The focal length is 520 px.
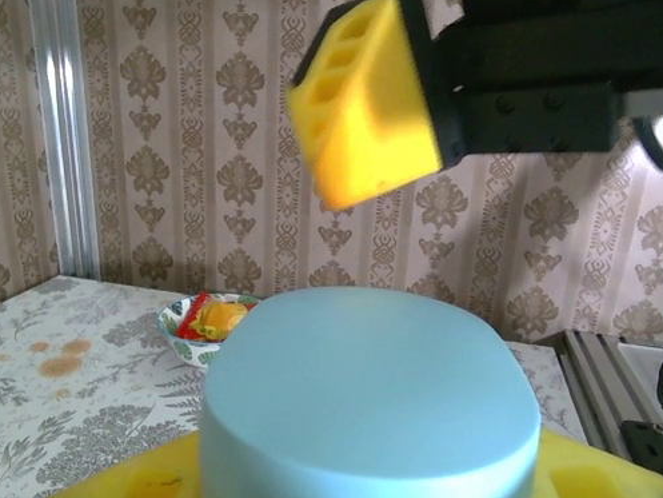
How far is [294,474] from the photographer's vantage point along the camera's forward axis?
45 mm

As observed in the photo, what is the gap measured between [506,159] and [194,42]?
1.428 feet

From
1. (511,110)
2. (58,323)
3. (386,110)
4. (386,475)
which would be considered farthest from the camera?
(58,323)

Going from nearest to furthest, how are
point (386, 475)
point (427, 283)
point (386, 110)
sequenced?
point (386, 475) → point (386, 110) → point (427, 283)

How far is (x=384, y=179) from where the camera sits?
0.148 meters

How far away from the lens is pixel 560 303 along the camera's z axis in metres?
0.683

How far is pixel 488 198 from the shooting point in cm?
66.4

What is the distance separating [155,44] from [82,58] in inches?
4.50

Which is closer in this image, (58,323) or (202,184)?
(58,323)

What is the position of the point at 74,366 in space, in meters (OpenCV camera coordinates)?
(-0.269, 0.123, 0.555)

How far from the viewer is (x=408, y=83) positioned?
156 millimetres

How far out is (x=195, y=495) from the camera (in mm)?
64

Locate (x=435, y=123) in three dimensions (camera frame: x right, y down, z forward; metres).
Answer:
(0.035, -0.041, 0.170)

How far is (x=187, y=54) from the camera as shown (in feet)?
2.308

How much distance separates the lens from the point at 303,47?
667mm

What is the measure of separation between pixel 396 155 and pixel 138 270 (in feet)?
2.447

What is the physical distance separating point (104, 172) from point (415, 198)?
460mm

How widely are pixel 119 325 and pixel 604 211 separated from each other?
2.037 ft

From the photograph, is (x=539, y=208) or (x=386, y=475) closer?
(x=386, y=475)

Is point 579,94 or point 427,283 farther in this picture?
point 427,283

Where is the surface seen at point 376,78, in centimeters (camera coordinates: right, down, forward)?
(1.3, -4.7, 14.3)

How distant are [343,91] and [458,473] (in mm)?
109

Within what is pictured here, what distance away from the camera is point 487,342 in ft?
0.223
